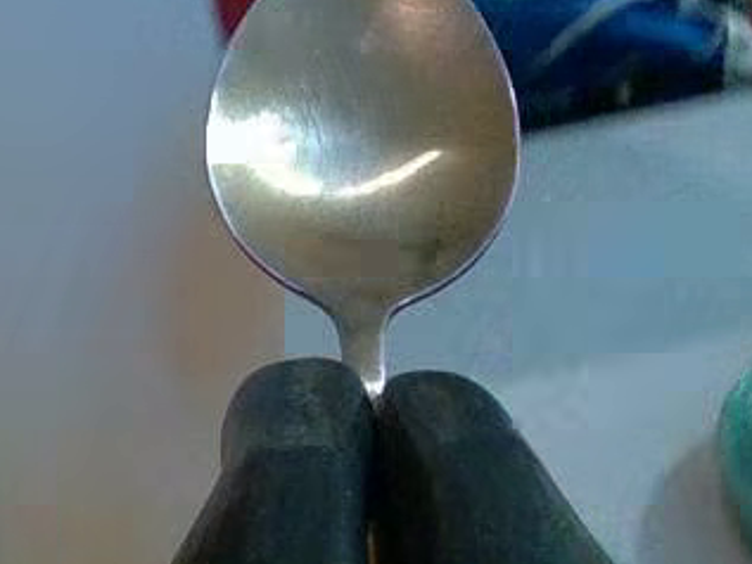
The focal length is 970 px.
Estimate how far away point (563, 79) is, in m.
0.882
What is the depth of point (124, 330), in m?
0.239
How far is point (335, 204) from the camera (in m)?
0.129
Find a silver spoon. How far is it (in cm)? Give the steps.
Position in the image: (361, 133)
Endpoints: (251, 7), (479, 255)
Size in pixels = sqrt((479 - 251)^2 + (255 - 7)^2) = 337 px
Actual size ≈ 4.7 cm
Distance from the camera = focal length * actual size / size in pixels = 970 * 4.7 / 337 = 13.5 cm
